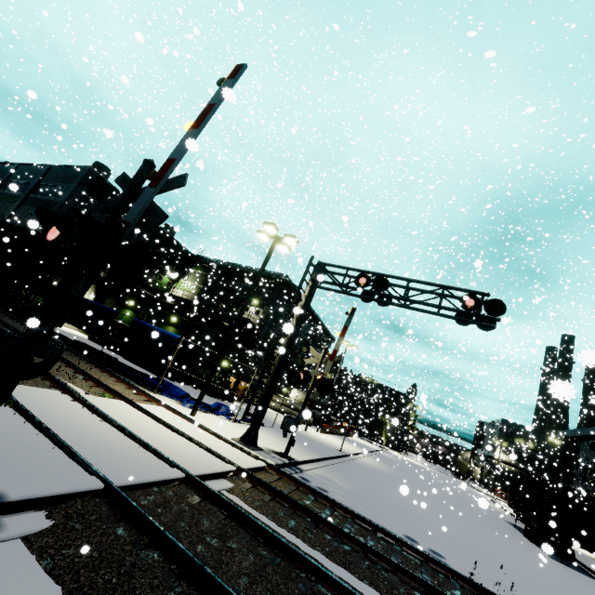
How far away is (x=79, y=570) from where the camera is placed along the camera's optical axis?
3533 millimetres

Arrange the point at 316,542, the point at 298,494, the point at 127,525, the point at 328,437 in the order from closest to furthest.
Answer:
the point at 127,525
the point at 316,542
the point at 298,494
the point at 328,437

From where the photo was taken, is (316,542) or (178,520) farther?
(316,542)

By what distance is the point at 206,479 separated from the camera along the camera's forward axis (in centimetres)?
756

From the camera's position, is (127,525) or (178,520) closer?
(127,525)

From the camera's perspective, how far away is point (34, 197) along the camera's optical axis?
3133 cm

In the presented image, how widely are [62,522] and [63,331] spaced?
2821 centimetres

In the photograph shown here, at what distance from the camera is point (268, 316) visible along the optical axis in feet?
112

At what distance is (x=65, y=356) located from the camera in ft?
48.2

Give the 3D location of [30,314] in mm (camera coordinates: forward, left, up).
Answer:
(21984, 19752, -1271)

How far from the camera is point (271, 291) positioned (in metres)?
35.5

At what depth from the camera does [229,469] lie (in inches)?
332

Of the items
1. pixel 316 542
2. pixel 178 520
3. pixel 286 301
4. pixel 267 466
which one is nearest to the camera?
pixel 178 520

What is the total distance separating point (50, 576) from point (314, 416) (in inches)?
1527

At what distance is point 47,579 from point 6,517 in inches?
44.9

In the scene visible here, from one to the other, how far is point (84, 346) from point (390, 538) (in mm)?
21508

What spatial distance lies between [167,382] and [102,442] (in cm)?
1120

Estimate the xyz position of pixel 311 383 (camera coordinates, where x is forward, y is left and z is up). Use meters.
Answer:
(13.89, -0.67, -4.02)

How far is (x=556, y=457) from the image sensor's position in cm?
5941

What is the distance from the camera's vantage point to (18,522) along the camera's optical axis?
381cm

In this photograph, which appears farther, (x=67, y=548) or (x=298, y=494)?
(x=298, y=494)

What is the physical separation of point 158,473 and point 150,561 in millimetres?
2447

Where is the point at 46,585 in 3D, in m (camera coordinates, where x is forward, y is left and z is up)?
(3.23, 2.73, -3.12)
